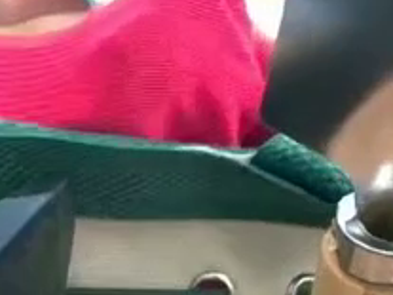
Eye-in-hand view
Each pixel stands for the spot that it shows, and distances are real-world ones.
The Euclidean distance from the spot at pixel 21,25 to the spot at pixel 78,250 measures 91 mm.
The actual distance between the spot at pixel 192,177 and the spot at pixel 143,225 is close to 14 mm.
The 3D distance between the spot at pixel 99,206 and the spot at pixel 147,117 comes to 26 mm.
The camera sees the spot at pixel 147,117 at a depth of 136 mm.
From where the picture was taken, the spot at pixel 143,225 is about 122 mm away.
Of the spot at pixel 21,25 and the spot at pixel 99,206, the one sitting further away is the spot at pixel 21,25.
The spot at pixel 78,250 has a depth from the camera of 119 mm.
